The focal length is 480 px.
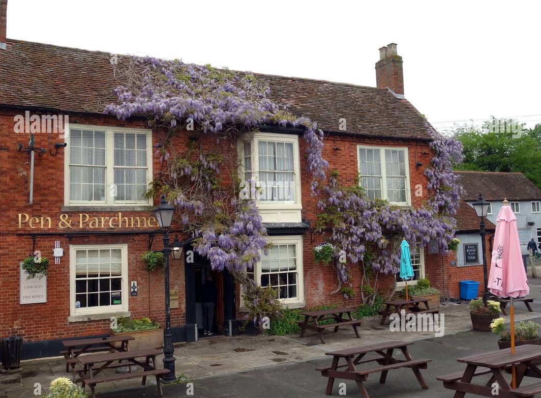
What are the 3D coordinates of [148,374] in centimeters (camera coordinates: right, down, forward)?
(-215, 311, 839)

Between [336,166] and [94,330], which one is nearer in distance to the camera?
[94,330]

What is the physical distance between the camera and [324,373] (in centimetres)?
824

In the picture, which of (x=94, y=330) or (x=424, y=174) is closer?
(x=94, y=330)

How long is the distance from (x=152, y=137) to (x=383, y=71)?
11941 millimetres

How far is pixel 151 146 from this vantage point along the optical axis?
46.3 ft

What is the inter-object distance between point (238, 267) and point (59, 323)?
4.90 meters

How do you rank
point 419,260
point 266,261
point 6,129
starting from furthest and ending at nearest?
point 419,260 → point 266,261 → point 6,129

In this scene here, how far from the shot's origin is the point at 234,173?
15.0 metres

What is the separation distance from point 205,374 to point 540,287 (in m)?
20.4

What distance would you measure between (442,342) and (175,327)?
291 inches

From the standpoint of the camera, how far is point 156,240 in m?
13.8

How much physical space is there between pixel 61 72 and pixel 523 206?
4148cm

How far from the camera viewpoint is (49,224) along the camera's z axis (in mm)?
12496

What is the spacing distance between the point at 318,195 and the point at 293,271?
274cm

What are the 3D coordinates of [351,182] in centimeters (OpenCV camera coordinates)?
(286, -58, 1705)

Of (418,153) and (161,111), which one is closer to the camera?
(161,111)

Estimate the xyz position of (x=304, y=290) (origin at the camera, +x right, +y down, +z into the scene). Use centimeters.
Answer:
(113, 302, 1577)

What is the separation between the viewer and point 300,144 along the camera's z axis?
1623 cm

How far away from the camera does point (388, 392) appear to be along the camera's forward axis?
27.6 feet

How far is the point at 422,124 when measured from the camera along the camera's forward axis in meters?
19.5

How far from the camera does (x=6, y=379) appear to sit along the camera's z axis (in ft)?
33.6

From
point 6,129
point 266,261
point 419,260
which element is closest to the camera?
point 6,129
